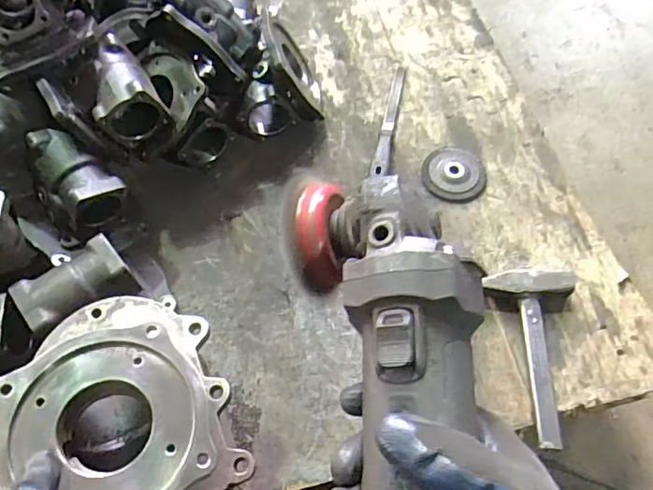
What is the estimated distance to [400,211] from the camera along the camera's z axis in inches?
11.38

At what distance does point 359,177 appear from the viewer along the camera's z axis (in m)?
0.829

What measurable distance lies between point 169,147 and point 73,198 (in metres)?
0.147

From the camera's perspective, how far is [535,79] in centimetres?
115.5

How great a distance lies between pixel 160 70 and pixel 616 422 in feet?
2.798

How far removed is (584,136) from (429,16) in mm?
392

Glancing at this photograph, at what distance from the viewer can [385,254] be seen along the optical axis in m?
0.276

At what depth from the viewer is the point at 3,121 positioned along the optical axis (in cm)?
67.1

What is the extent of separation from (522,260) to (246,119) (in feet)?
1.489

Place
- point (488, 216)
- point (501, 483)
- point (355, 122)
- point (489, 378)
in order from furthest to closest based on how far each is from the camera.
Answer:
point (355, 122) > point (488, 216) > point (489, 378) > point (501, 483)

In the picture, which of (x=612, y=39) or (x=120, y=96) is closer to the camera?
(x=120, y=96)

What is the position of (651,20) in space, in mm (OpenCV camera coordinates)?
(771, -533, 1273)

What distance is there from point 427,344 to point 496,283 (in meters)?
0.486

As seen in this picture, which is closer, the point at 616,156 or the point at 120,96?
the point at 120,96

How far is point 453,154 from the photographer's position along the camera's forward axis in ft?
2.769

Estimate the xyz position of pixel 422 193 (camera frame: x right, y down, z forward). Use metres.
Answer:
(0.147, -0.080, 0.823)

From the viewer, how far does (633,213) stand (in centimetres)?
98.5

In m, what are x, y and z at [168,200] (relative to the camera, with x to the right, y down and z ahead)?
(-0.242, -0.068, 0.824)

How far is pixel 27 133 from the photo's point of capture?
683mm

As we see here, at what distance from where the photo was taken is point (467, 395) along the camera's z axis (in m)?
0.275

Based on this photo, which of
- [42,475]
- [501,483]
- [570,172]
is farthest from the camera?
[570,172]

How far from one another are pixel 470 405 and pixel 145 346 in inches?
11.52

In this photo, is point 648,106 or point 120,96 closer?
point 120,96
